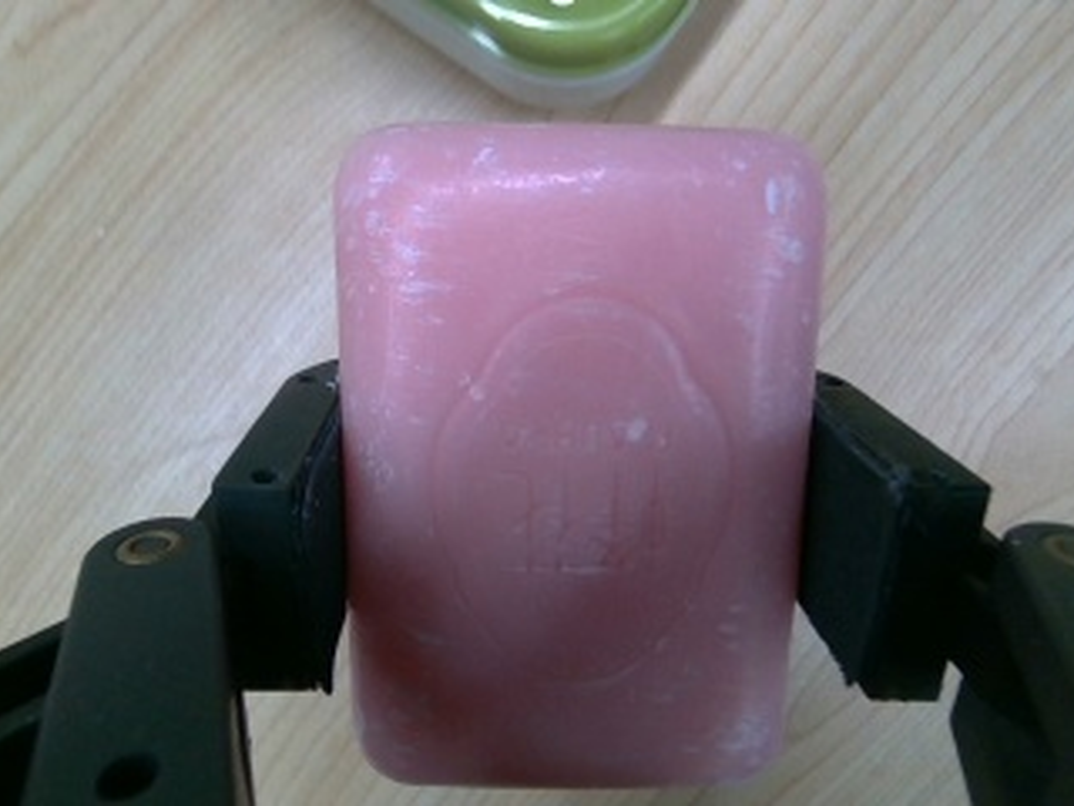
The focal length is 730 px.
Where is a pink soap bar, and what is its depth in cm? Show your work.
Pixel: (578, 260)
Endpoints: (347, 455), (803, 455)
Apparent size = 803 - 347 = 456 px
True size ≈ 4.8 cm
Distance from the camera = focal length * true size / apparent size = 730 * 4.8 / 456 = 7.7 cm
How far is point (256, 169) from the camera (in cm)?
15.6
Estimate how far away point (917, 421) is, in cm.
15.6
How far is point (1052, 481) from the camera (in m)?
0.16
